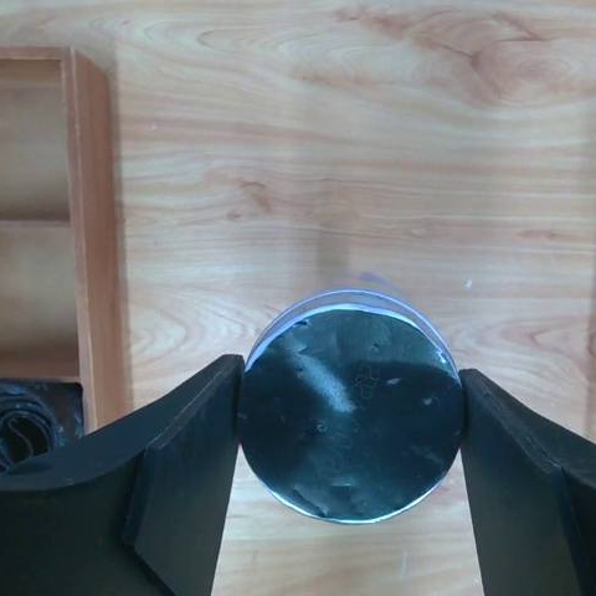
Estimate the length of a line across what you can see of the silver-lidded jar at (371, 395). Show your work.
Physical span ≈ 5.4 cm
Endpoints: (246, 459), (450, 356)
Span in the image = √((450 - 246)² + (459 - 356)²) = 229 px
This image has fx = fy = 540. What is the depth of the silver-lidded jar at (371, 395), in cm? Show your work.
Depth = focal length × physical span / span in the image = 540 × 5.4 / 229 = 12.7 cm
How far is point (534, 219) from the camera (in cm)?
34.8
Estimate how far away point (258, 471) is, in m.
0.127
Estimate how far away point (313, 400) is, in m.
0.124
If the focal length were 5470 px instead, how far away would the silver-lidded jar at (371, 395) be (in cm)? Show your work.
Depth = focal length × physical span / span in the image = 5470 × 5.4 / 229 = 129.0 cm
